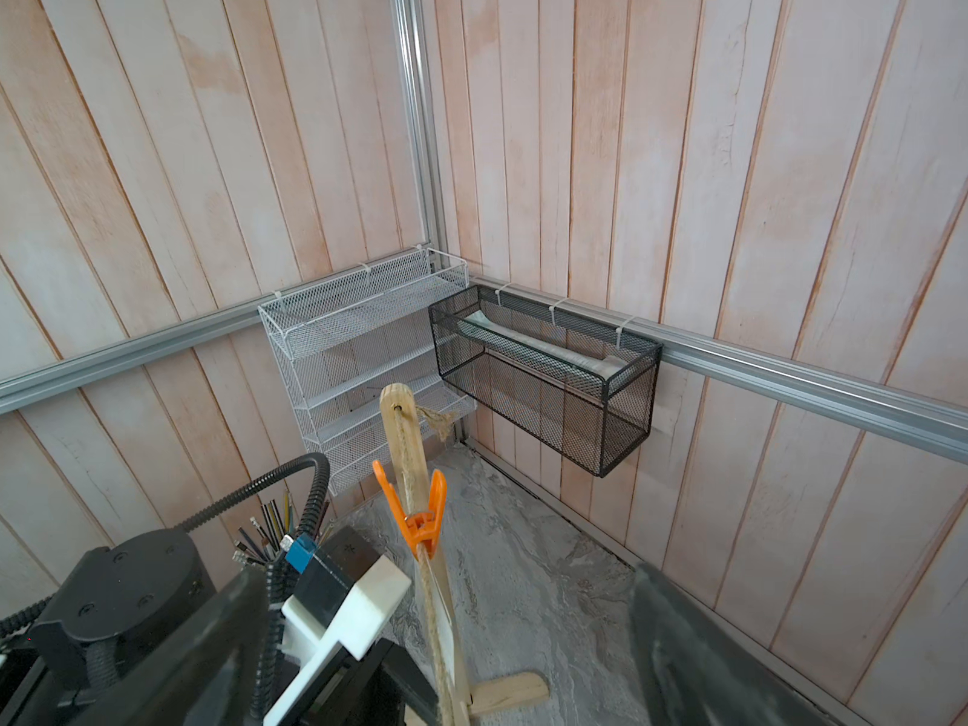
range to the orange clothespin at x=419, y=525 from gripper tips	136 millimetres
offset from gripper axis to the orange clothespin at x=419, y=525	19 millimetres to the left and 90 millimetres down
